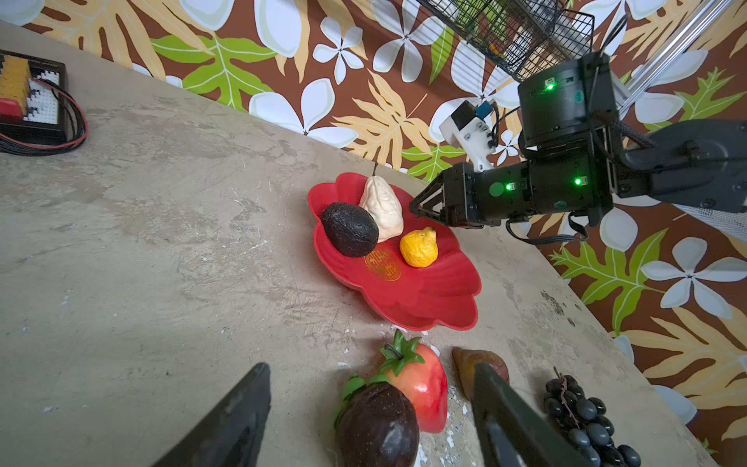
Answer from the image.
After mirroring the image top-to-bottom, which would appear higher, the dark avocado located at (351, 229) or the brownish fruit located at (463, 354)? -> The brownish fruit.
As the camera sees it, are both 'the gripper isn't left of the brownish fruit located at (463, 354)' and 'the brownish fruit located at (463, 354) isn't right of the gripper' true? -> No.
